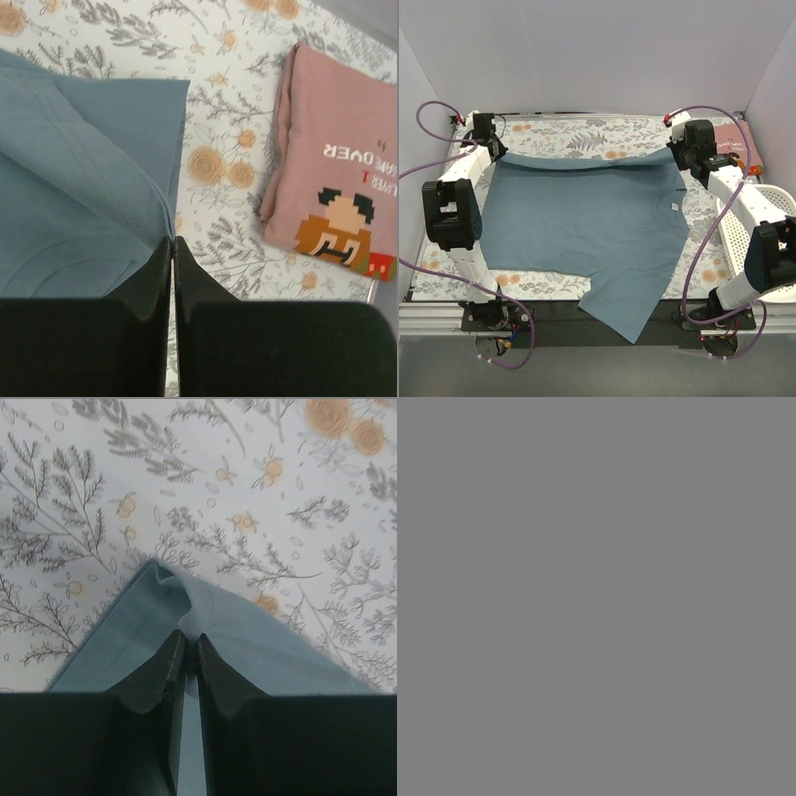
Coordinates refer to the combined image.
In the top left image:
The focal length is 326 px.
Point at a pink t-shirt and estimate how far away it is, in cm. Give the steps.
Location: (349, 190)
Endpoints: (325, 259), (371, 77)
Size in the image = √((371 - 325)² + (259 - 77)²) = 188 px
Real size ≈ 20.6 cm
Depth = focal length × real size / size in the image = 326 × 20.6 / 188 = 35.7 cm
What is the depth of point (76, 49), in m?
0.296
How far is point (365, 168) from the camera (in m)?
0.345
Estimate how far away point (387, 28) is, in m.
0.415
